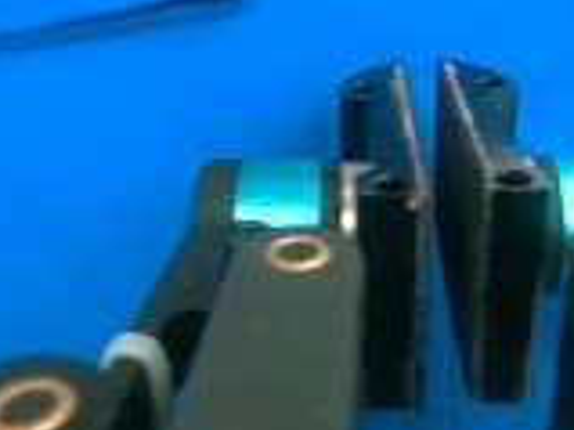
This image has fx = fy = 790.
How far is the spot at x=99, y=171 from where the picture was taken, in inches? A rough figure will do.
approx. 5 inches
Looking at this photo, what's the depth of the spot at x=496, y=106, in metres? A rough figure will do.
approx. 0.10 metres
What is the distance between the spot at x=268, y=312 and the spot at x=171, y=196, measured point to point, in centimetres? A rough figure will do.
approx. 6 centimetres
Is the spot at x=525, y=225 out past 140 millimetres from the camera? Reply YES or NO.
NO
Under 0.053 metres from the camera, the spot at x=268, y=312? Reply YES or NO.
NO
